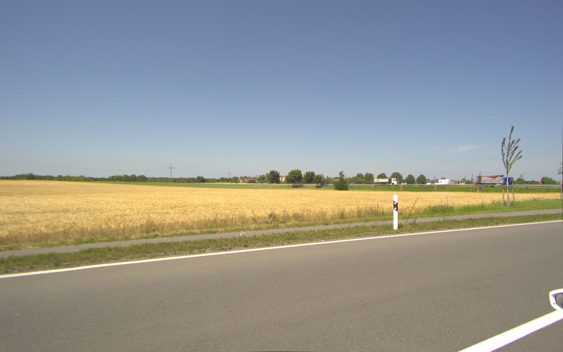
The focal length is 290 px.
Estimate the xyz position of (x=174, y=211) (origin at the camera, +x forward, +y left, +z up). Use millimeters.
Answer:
(14373, 5415, -1586)

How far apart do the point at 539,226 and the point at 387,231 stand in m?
5.41

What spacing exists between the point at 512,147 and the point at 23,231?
32.0m

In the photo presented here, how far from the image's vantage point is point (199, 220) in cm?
1346

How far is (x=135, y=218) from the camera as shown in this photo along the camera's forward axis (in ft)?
41.6

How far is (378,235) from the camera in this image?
7.45m

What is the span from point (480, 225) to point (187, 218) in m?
11.4

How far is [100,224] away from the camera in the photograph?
11659 mm

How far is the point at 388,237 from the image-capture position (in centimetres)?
717

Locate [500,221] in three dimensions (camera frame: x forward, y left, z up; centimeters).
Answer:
(1037, -780, -148)

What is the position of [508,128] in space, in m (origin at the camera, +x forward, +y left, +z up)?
(24.10, -18.78, 4.00)

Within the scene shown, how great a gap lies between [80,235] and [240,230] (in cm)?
589

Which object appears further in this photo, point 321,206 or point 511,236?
point 321,206

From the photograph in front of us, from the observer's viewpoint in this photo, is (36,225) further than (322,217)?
No

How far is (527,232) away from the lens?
8.07 meters

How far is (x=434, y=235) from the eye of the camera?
7.58 meters

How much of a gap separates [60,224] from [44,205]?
10.5 m

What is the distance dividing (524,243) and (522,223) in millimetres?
4085

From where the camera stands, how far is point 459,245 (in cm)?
631

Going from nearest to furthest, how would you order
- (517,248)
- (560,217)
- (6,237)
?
(517,248)
(6,237)
(560,217)

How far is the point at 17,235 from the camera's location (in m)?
10.4

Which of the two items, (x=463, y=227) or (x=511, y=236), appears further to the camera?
(x=463, y=227)

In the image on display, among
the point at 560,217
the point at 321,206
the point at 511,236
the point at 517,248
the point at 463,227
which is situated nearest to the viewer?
the point at 517,248
